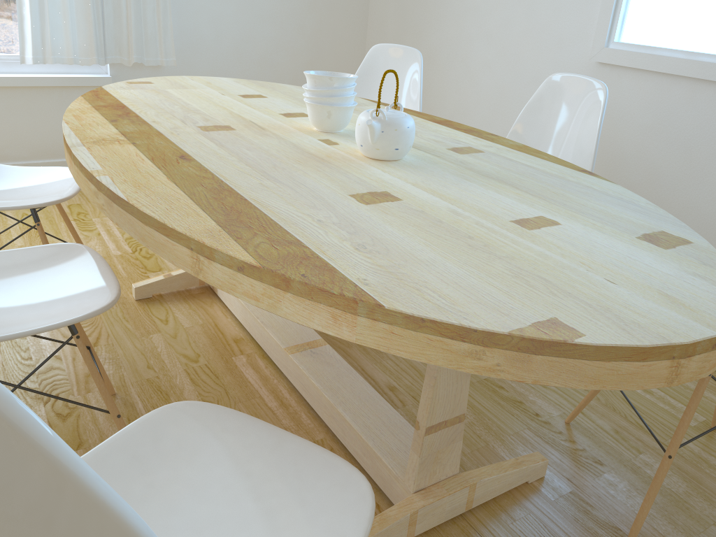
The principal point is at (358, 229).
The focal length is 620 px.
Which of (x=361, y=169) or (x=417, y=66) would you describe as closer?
(x=361, y=169)

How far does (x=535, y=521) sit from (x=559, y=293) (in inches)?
31.7

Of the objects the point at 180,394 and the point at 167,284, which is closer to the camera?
the point at 180,394

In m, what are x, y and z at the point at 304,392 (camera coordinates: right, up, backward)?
(-0.15, -0.46, -1.75)

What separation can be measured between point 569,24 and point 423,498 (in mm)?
2341

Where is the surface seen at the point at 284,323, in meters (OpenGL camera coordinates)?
(-0.23, -0.30, -1.98)

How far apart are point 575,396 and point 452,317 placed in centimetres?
130

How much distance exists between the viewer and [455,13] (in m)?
3.51

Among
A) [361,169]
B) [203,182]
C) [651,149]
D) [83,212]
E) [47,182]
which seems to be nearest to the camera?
[203,182]

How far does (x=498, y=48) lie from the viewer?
10.7 ft

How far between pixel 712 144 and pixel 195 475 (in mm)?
2328

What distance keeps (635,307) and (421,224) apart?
383 millimetres

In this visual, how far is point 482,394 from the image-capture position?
187 cm

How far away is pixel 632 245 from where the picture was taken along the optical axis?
1.09 m

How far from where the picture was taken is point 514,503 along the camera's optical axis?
1472 mm

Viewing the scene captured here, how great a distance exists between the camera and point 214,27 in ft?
12.1

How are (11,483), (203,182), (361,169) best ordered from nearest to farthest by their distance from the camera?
(11,483) < (203,182) < (361,169)

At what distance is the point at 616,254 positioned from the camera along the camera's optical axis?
3.43 feet

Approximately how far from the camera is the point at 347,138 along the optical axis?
169 cm

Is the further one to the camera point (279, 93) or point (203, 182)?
point (279, 93)

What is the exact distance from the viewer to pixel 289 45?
3.99 meters

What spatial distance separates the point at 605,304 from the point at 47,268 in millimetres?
1185

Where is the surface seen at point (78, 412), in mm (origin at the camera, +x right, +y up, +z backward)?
(-743, -486, -1645)
